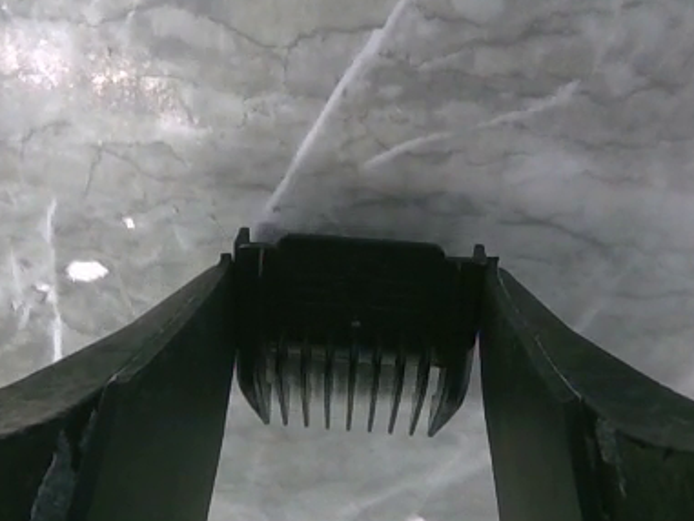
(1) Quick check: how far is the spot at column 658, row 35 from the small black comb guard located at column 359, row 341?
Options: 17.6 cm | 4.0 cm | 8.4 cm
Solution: 8.4 cm
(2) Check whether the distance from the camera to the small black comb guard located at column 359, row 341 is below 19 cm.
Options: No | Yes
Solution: Yes
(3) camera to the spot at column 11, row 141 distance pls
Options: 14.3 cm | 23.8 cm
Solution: 14.3 cm
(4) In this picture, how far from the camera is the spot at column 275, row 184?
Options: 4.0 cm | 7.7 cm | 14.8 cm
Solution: 14.8 cm
